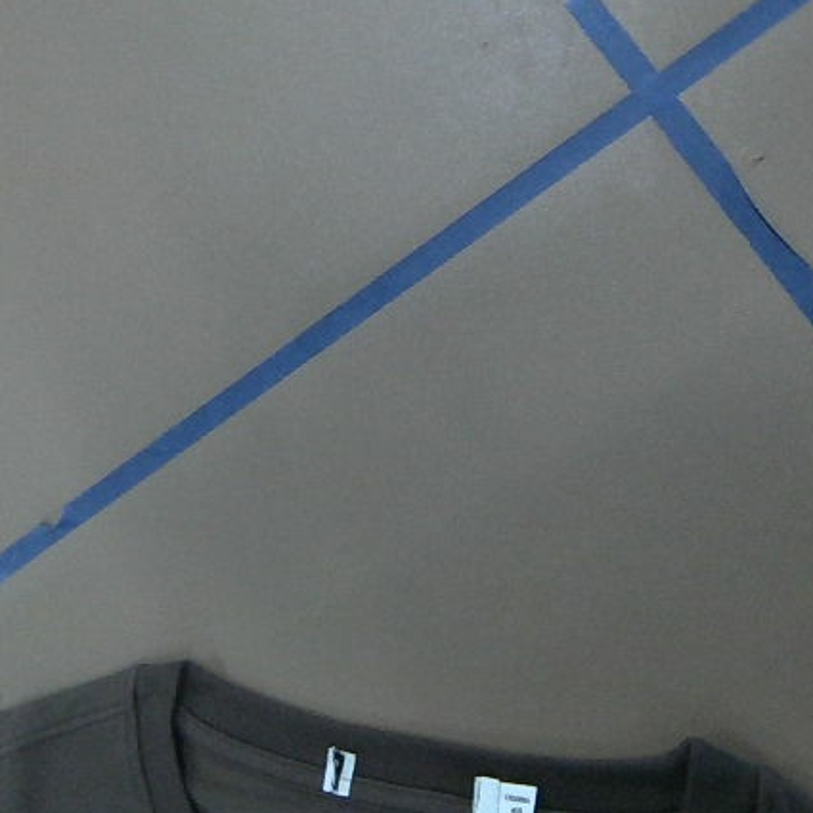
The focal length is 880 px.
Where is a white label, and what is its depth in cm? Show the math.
Position in the image: (500, 804)
Edges: (472, 799), (535, 808)
Size in pixels = sqrt((535 - 472)**2 + (808 - 799)**2) = 64 px
Real size ~ 1.9 cm
Depth = focal length * real size / size in pixels = 880 * 1.9 / 64 = 26.1 cm
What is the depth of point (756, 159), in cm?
27.0
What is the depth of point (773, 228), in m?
0.266
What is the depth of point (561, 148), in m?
0.291
